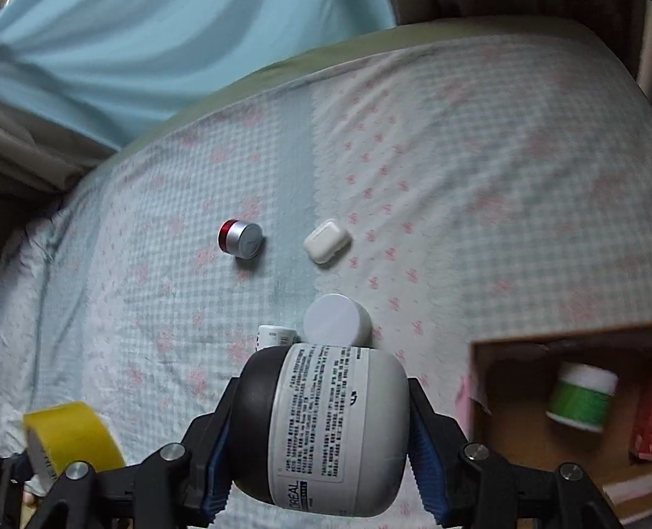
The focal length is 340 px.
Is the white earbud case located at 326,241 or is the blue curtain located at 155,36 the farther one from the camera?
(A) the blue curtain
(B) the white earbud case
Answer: (A)
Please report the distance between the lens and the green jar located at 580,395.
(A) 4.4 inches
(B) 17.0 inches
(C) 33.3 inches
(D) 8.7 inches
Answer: (D)
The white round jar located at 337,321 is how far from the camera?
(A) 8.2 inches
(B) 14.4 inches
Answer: (B)
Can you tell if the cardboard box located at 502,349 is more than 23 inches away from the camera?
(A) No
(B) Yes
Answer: (A)
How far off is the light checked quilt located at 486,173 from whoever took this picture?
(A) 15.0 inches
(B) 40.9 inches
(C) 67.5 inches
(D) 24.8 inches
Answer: (A)
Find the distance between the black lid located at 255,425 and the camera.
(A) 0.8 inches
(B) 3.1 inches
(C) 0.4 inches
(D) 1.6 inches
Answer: (B)
